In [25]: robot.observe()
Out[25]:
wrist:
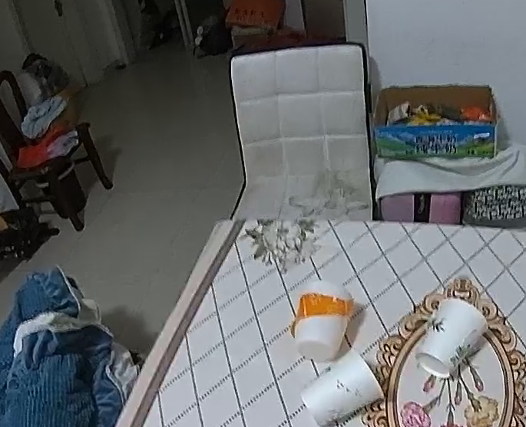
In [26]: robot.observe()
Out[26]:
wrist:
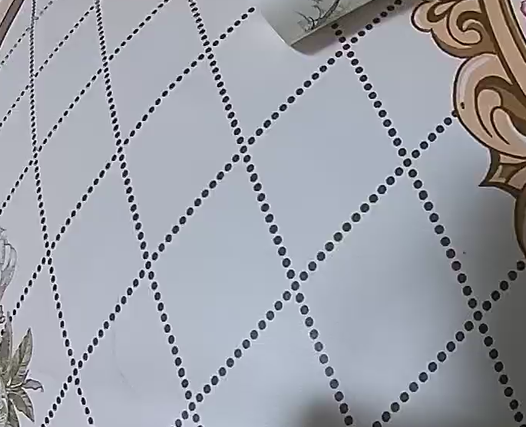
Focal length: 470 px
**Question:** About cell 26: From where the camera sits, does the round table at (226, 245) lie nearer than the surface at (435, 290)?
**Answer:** no

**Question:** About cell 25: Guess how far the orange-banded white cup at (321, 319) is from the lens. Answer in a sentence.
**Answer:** The camera sees the orange-banded white cup at (321, 319) at a depth of 0.59 m.

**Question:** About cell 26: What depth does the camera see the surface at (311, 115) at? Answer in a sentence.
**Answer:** The camera sees the surface at (311, 115) at a depth of 0.20 m.

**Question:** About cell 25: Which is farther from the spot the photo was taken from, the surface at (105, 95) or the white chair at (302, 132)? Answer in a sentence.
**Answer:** Between the surface at (105, 95) and the white chair at (302, 132), the one lying at greater depth is the surface at (105, 95).

